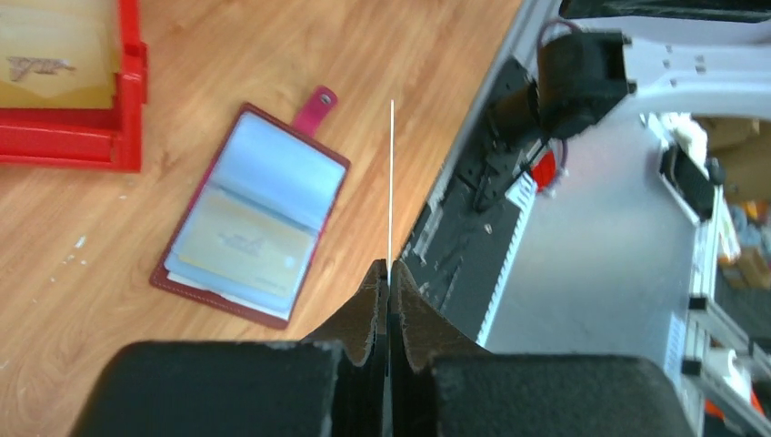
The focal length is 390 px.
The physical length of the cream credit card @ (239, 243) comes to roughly 9.0 centimeters.
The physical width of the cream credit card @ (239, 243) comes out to 5.6 centimeters.
